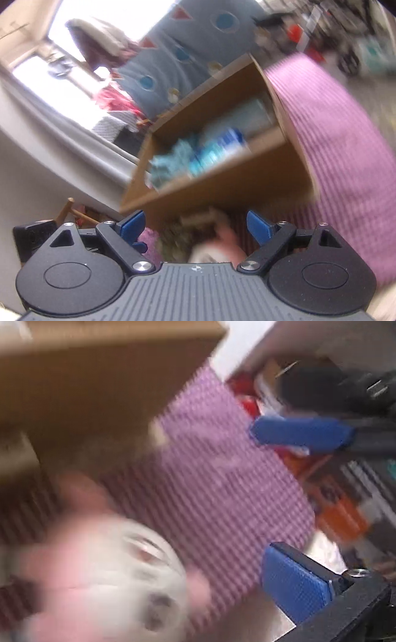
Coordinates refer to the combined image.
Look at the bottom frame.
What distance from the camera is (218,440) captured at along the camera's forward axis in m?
0.41

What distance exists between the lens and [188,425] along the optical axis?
1.300 feet

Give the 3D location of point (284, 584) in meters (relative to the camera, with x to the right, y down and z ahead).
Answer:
(0.024, 0.028, 0.121)

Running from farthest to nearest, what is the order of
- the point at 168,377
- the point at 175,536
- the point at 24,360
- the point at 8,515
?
the point at 175,536, the point at 168,377, the point at 8,515, the point at 24,360

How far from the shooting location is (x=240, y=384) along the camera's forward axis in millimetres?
1174

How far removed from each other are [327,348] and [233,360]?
402 millimetres

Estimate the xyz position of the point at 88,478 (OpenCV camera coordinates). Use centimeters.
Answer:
(-6.9, -0.2, 28.4)

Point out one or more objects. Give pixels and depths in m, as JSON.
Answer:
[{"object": "pink striped cloth", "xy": [216, 475], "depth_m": 0.382}]

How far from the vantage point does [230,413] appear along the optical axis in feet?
1.45

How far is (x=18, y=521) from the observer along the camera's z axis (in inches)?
9.86

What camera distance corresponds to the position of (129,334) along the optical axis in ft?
0.70

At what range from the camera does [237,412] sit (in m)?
0.45

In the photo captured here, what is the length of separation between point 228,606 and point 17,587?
149mm

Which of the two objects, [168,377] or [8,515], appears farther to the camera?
[168,377]

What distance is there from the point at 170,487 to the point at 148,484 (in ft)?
0.07

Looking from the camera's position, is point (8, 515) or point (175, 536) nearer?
point (8, 515)

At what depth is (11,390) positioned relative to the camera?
0.20 metres

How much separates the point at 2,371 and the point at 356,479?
29.37 inches
